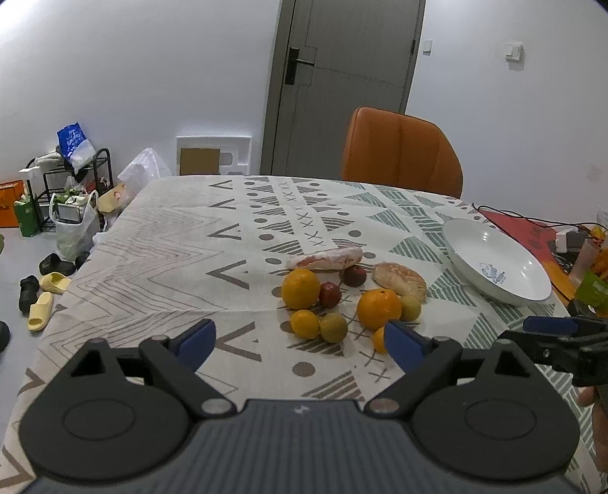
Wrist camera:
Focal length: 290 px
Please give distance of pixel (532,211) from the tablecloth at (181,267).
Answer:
Approximately 114.3 centimetres.
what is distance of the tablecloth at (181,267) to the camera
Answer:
Approximately 28.5 centimetres.
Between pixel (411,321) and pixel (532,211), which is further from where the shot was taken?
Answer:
Pixel (532,211).
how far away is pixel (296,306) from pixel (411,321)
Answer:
Approximately 11.8 centimetres.
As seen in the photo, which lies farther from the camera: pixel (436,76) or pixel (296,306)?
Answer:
Pixel (436,76).
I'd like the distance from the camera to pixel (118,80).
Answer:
Approximately 121.1 centimetres.
